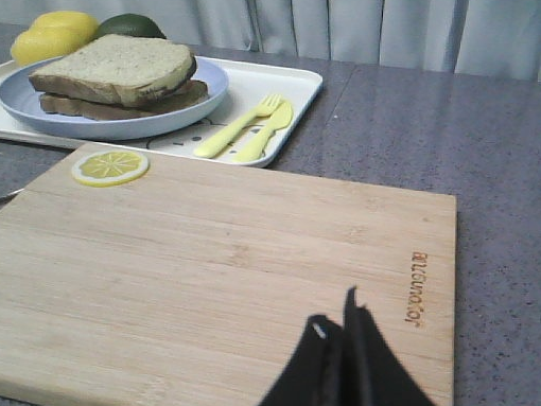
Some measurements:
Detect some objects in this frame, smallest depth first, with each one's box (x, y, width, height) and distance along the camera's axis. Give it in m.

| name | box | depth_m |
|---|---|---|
| lemon slice | [71, 151, 79, 36] | 0.430 |
| sandwich | [29, 35, 179, 85] | 0.493 |
| yellow plastic fork | [193, 93, 89, 65] | 0.494 |
| yellow lemon | [11, 28, 74, 38] | 0.606 |
| yellow lemon | [31, 11, 68, 32] | 0.654 |

